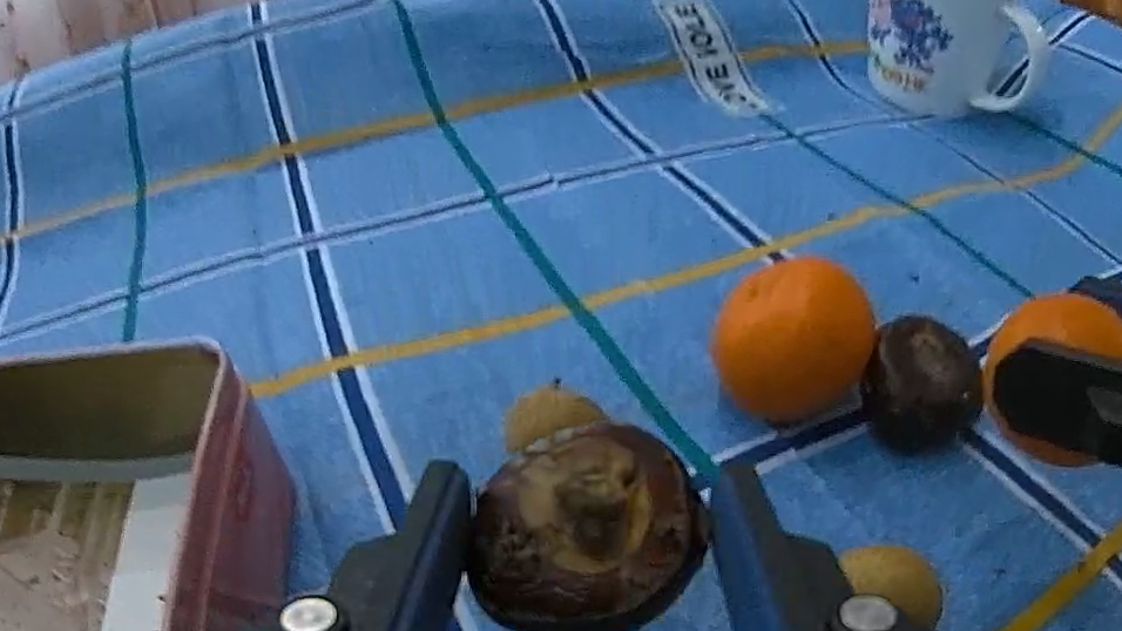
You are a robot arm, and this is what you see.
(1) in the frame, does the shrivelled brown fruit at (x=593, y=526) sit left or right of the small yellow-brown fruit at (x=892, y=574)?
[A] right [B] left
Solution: [B] left
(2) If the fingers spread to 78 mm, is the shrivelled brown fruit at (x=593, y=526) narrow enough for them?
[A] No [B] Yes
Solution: [B] Yes
